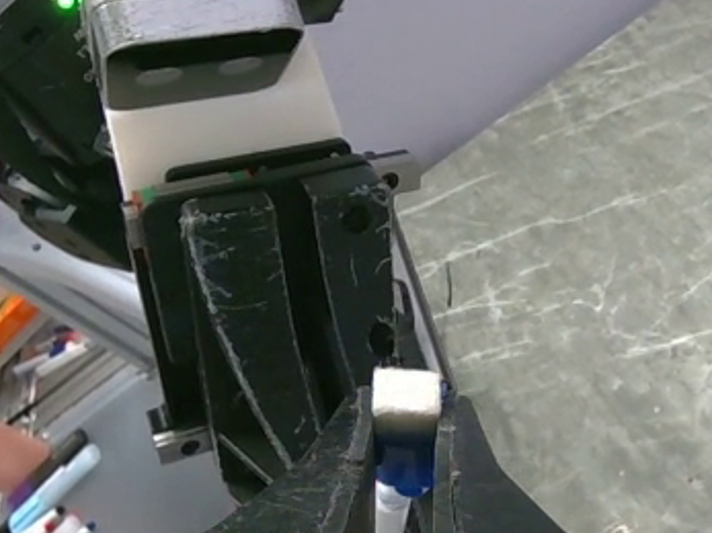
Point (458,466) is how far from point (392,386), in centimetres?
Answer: approx. 3.3 cm
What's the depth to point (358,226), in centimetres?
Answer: approx. 20.6 cm
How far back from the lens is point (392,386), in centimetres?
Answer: approx. 13.3 cm
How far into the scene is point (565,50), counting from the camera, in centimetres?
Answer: approx. 74.0 cm
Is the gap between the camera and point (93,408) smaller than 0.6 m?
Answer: no
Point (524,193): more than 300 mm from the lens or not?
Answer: yes
